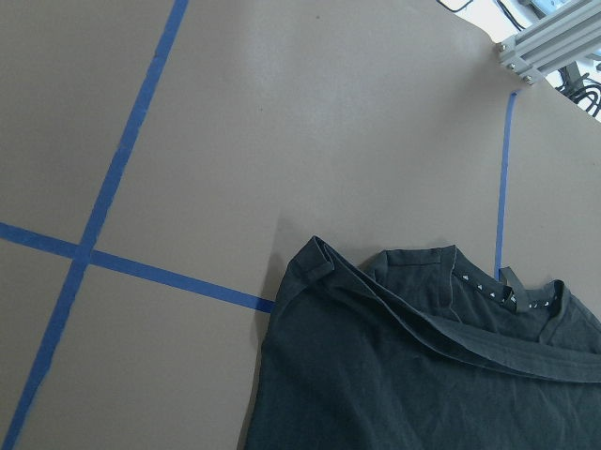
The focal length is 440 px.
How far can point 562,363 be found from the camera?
0.495 m

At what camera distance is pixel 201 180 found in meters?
0.343

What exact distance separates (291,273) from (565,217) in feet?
1.349

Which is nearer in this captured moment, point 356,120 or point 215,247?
point 215,247

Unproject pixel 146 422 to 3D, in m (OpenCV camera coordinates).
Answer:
(-0.104, 0.132, 0.294)

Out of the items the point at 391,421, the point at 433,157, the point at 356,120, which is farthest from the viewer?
the point at 433,157

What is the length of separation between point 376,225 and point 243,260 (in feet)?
0.457

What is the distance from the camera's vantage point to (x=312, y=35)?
42.1 cm

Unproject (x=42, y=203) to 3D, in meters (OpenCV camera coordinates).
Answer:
(-0.171, -0.016, 0.289)

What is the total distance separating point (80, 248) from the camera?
0.965 feet

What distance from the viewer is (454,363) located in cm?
42.8

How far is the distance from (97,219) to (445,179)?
34.5 centimetres

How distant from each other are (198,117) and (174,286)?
136mm

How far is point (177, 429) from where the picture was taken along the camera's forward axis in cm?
30.2

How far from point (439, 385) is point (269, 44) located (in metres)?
0.355

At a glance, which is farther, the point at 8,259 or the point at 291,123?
the point at 291,123

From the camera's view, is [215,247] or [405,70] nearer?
[215,247]

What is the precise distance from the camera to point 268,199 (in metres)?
0.368

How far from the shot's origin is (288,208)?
376 mm

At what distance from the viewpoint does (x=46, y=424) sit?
0.268 metres

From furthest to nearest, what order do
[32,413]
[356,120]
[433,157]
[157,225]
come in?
[433,157], [356,120], [157,225], [32,413]

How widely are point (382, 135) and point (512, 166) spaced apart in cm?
19.5

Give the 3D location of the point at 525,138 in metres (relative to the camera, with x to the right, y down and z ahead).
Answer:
(0.283, -0.113, 0.551)
